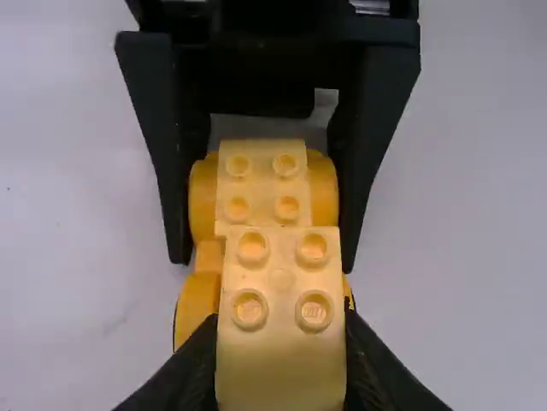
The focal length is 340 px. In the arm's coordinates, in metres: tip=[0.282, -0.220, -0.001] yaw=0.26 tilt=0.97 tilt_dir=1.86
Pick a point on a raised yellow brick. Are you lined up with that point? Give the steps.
Raised yellow brick: pixel (281, 360)
Spot straight below the gripper: (282, 330)
Offset right in the picture ≈ 0.001 m
Offset up in the picture ≈ -0.009 m
Picture right, in the arm's axes = (cos(yaw), sin(yaw)) = (cos(0.26), sin(0.26)) = (0.966, 0.257)
Picture up, in the arm's axes = (-sin(yaw), cos(yaw)) = (-0.257, 0.966)
Move = offset right × picture right + offset up × picture up = 0.001 × (0.966, 0.257) + (-0.009) × (-0.257, 0.966) = (0.003, -0.008) m
New position = tip + move = (0.282, -0.220) + (0.003, -0.008) = (0.285, -0.228) m
Distance to move = √(0.003² + (-0.008)²) = 0.009 m
Lined up (within 0.02 m)? 0.009 < 0.02, so yes
